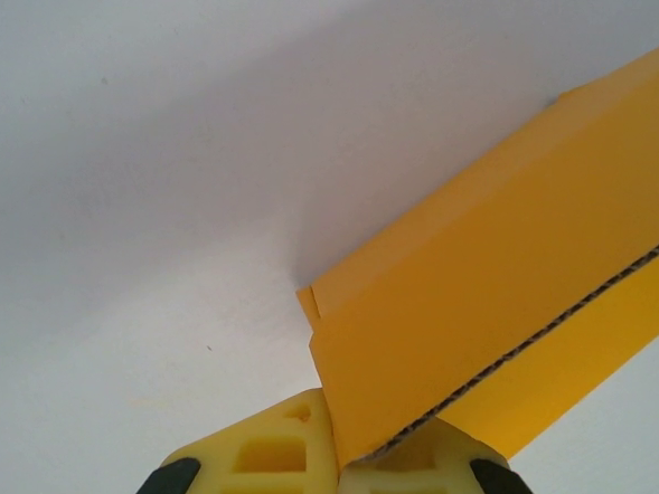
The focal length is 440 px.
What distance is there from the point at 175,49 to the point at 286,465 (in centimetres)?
18.0

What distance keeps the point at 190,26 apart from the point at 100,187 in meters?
0.08

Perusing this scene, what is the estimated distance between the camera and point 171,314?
0.20 meters

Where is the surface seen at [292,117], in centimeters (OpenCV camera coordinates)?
(-1.6, -5.8, 19.6)

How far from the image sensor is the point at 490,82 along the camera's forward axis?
0.20 meters

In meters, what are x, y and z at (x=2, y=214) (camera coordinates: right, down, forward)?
(-0.142, -0.014, 0.189)

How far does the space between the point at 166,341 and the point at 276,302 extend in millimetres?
53

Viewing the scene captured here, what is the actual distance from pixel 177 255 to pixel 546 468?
0.21m

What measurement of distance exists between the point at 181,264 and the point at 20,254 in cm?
6.9

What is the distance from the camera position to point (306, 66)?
0.20m

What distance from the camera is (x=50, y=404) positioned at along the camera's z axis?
7.71 inches

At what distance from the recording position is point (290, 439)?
0.233ft

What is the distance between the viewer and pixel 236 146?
19.5cm

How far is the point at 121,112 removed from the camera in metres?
0.19

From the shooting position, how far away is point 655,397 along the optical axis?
0.22 m

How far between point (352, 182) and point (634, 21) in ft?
0.51

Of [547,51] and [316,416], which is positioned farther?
[547,51]

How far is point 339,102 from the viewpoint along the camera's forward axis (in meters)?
0.20

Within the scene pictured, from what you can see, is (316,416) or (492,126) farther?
(492,126)

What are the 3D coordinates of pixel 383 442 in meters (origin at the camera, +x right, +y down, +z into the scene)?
(0.009, 0.031, 0.069)
